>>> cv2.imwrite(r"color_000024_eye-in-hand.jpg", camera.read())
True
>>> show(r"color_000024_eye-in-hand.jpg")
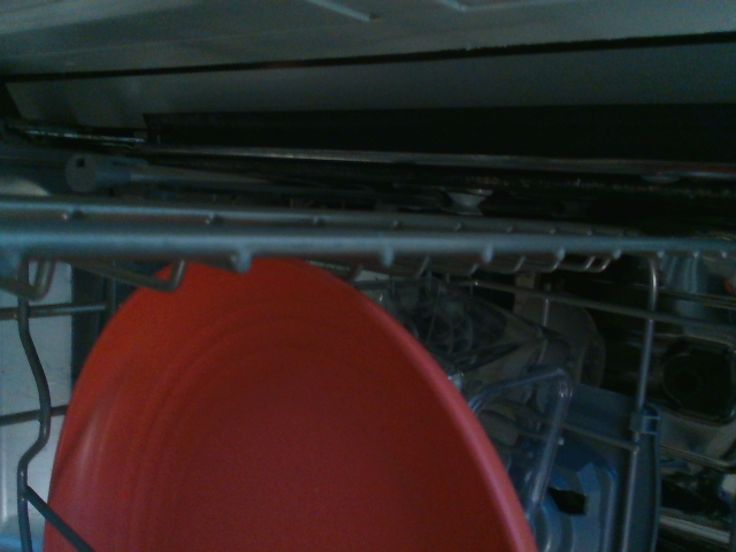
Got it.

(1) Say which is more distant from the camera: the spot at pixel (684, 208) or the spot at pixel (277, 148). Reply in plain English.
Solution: For the spot at pixel (684, 208) versus the spot at pixel (277, 148), the deeper object is the spot at pixel (277, 148).
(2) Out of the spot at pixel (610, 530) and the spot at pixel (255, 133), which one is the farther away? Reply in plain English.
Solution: Comparing the spot at pixel (255, 133) and the spot at pixel (610, 530), the more distant object is the spot at pixel (255, 133).
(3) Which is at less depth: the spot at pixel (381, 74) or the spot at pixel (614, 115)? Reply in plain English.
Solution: Weighing the spot at pixel (381, 74) against the spot at pixel (614, 115) for camera distance, the nearer is the spot at pixel (614, 115).
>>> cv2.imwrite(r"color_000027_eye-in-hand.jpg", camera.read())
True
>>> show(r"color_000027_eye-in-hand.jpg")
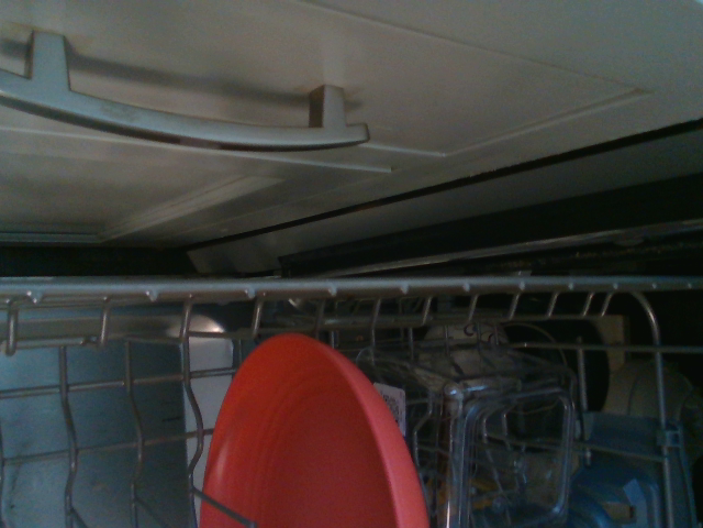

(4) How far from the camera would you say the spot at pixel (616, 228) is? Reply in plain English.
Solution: The spot at pixel (616, 228) sits 38.7cm from the camera.
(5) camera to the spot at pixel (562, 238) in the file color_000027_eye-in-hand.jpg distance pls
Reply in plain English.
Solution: The distance between the camera and the spot at pixel (562, 238) in the file color_000027_eye-in-hand.jpg comes out to 41.8cm.
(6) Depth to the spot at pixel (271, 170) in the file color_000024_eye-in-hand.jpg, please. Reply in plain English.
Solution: Measured from the camera, the spot at pixel (271, 170) in the file color_000024_eye-in-hand.jpg is 46.8cm away.
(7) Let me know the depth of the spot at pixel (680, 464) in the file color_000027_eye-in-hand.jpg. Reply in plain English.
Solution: The scene depth at the spot at pixel (680, 464) in the file color_000027_eye-in-hand.jpg is 42.2cm.
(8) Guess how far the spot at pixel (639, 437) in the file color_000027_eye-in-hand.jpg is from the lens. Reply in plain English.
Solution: From where the picture was taken, the spot at pixel (639, 437) in the file color_000027_eye-in-hand.jpg is about 44.0cm away.
